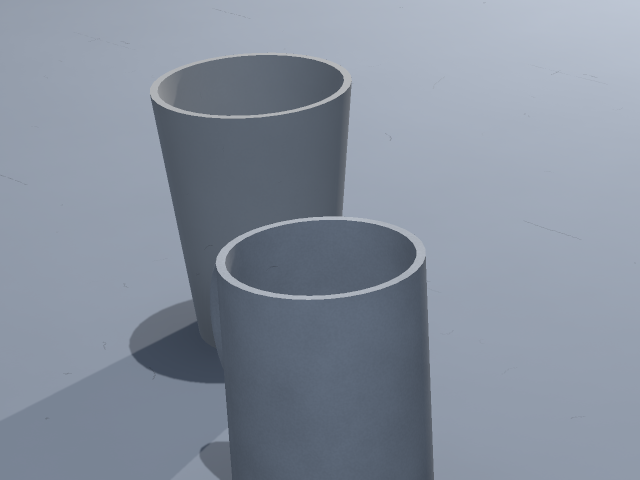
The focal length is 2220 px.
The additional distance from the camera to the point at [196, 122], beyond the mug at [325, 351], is 13 centimetres.
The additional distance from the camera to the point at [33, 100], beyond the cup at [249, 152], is 34 centimetres.
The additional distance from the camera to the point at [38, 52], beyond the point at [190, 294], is 32 centimetres.
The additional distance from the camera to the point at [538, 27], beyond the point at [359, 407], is 54 centimetres.
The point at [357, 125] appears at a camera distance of 111 centimetres.
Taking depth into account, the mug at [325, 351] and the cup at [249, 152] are 15 centimetres apart.
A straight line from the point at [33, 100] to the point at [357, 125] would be 18 centimetres long.
